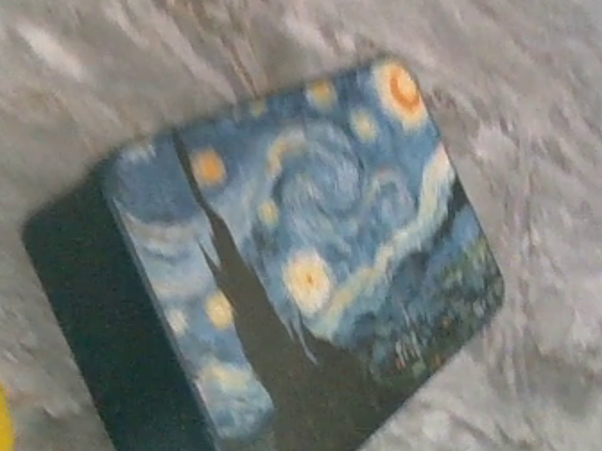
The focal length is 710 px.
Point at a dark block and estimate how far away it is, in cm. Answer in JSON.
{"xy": [269, 267], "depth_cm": 24.3}
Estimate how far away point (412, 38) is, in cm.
47.7
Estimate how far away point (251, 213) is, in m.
0.245
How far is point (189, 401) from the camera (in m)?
0.213
